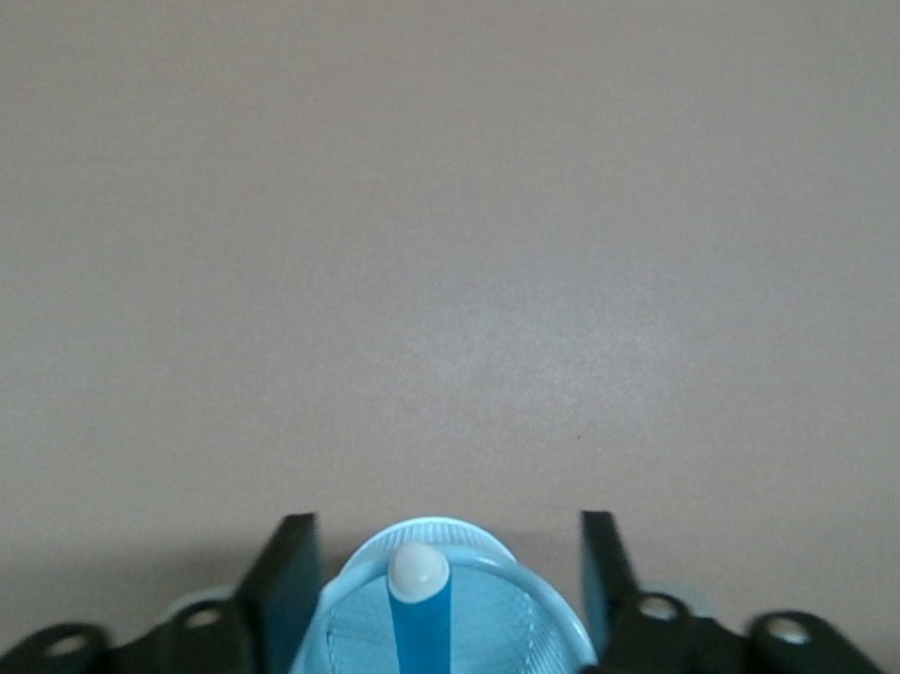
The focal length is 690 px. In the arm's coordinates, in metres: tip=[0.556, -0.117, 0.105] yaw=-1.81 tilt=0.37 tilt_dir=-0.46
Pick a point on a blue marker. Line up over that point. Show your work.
Blue marker: pixel (420, 644)
Where the gripper would land: (447, 538)
Error right in the image ≈ -0.006 m
Error up in the image ≈ -0.028 m
Image right, in the arm's axes = (cos(yaw), sin(yaw)) = (cos(-1.81), sin(-1.81)) = (-0.237, -0.972)
Image up, in the arm's axes = (-sin(yaw), cos(yaw)) = (0.972, -0.237)
Move = error right × image right + error up × image up = -0.006 × (-0.237, -0.972) + (-0.028) × (0.972, -0.237) = (-0.026, 0.012) m
New position = tip + move = (0.556, -0.117) + (-0.026, 0.012) = (0.530, -0.105) m
Length of the move = √((-0.026)² + 0.012²) = 0.029 m
Lined up to begin with (within 0.02 m)? 0.029 ≥ 0.02, so no
